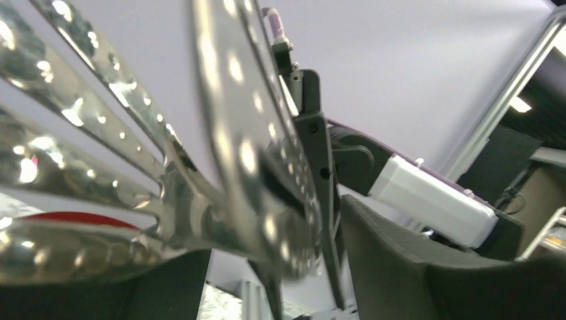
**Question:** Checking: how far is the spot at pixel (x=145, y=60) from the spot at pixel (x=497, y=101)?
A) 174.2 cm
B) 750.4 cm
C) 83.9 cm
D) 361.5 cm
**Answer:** C) 83.9 cm

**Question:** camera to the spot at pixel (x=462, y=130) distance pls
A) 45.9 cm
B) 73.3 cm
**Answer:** B) 73.3 cm

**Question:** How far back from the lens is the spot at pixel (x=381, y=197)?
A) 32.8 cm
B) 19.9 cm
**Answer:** A) 32.8 cm

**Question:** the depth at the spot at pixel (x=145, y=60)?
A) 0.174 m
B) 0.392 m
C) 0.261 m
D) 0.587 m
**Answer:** D) 0.587 m

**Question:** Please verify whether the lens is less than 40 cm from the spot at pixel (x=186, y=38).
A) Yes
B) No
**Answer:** B) No

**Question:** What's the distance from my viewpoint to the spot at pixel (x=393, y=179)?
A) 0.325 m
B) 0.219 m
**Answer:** A) 0.325 m

